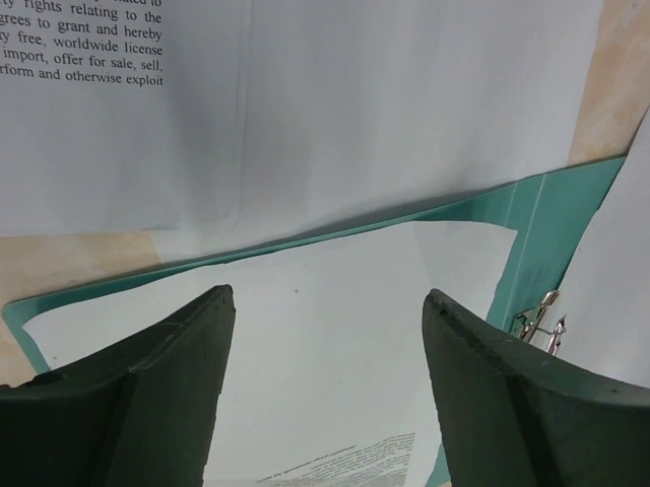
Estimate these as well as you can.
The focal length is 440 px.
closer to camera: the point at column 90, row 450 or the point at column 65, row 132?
Of the point at column 90, row 450 and the point at column 65, row 132, the one in front from the camera's view is the point at column 90, row 450.
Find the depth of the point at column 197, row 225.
The depth of the point at column 197, row 225 is 170 millimetres.
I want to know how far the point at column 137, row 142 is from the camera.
The point at column 137, row 142 appears at a camera distance of 146 millimetres.
